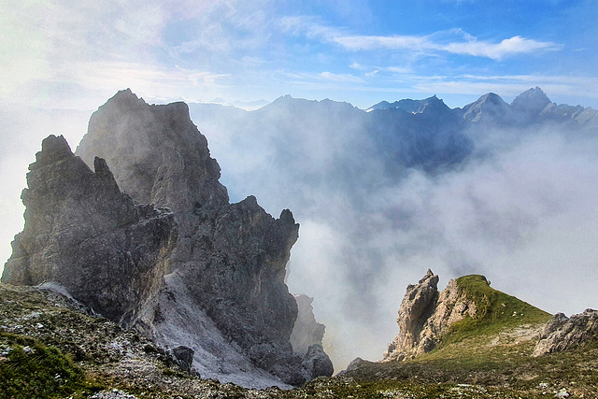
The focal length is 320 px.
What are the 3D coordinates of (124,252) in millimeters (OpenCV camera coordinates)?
(-38846, 11872, 71438)

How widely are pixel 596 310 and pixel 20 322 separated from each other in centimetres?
9666

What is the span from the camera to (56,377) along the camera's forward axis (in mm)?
27703

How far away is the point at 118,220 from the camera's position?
75.5m

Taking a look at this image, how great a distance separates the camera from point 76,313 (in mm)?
47531

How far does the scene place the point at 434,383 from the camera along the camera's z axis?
50062 mm

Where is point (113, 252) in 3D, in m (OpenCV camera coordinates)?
(-39.75, 11.42, 68.69)

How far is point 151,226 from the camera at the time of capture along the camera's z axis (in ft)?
261

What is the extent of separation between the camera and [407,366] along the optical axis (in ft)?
224

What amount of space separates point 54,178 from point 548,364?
97897 mm

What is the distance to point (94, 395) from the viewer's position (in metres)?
27.1

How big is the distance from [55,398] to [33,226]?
2196 inches

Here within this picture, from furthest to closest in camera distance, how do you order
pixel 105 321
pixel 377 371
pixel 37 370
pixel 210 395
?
pixel 377 371, pixel 105 321, pixel 210 395, pixel 37 370

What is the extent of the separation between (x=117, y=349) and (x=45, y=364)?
46.6 ft

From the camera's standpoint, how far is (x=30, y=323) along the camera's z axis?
128ft

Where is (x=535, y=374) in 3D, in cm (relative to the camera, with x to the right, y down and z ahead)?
(3425, 2527, 4634)

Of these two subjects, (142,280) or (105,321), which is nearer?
(105,321)

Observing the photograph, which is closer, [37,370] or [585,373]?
[37,370]

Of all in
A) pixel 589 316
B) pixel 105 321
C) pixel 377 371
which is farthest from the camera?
pixel 377 371

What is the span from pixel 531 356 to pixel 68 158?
338ft

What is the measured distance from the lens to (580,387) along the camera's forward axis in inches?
1432

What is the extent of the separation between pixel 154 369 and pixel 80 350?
334 inches

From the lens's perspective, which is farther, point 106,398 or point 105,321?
point 105,321
